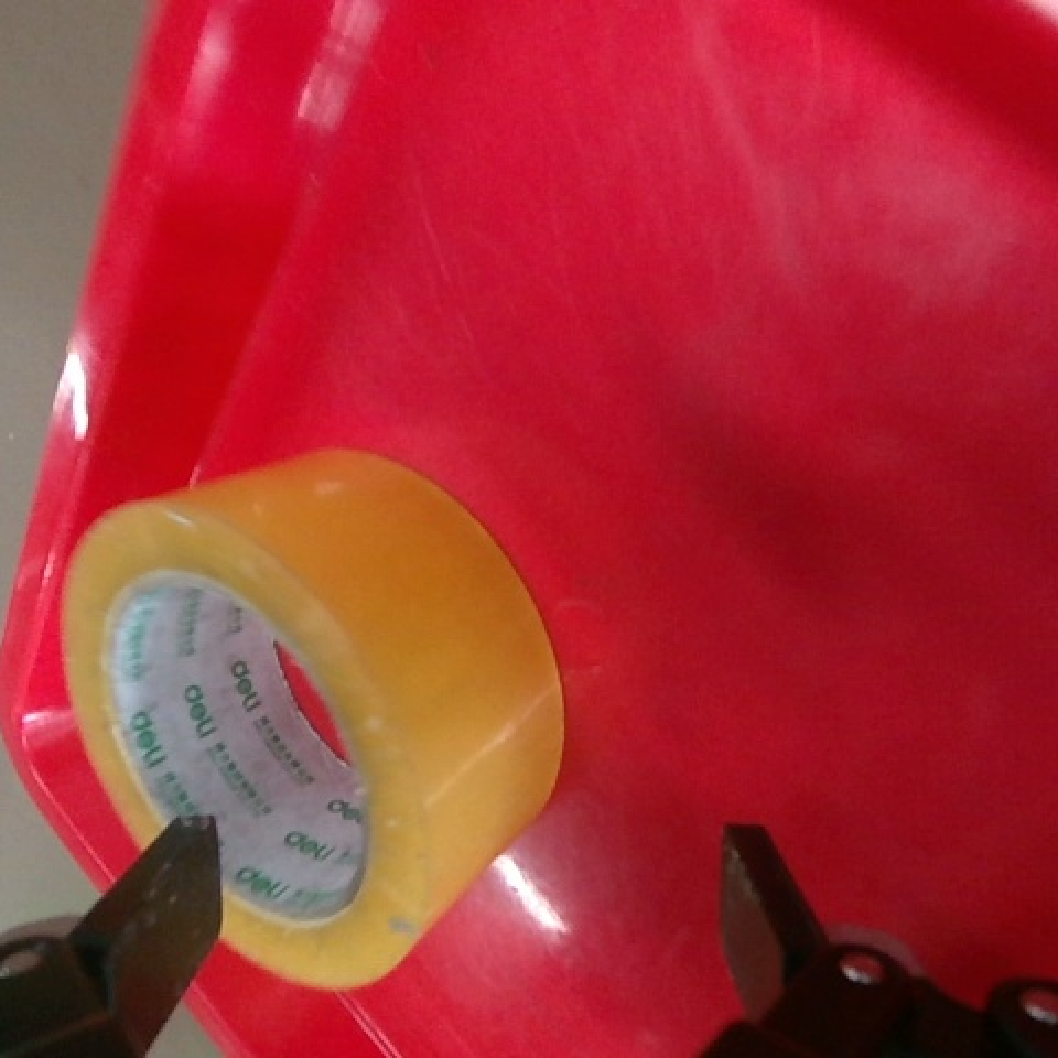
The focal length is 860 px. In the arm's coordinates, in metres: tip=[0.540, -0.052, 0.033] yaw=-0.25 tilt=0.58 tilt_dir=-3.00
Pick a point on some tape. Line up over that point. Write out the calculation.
Tape: pixel (331, 556)
Where the gripper would land: (478, 842)
Error right in the image ≈ -0.028 m
Error up in the image ≈ 0.055 m
Image right, in the arm's axes = (cos(yaw), sin(yaw)) = (cos(-0.25), sin(-0.25)) = (0.969, -0.247)
Image up, in the arm's axes = (-sin(yaw), cos(yaw)) = (0.247, 0.969)
Move = error right · image right + error up · image up = -0.028 · (0.969, -0.247) + 0.055 · (0.247, 0.969) = (-0.014, 0.060) m
Target = tip + move = (0.540, -0.052) + (-0.014, 0.060) = (0.526, 0.008) m
Length of the move = √((-0.014)² + 0.060²) = 0.062 m
Lined up before the move (within 0.02 m)? 0.062 ≥ 0.02, so no
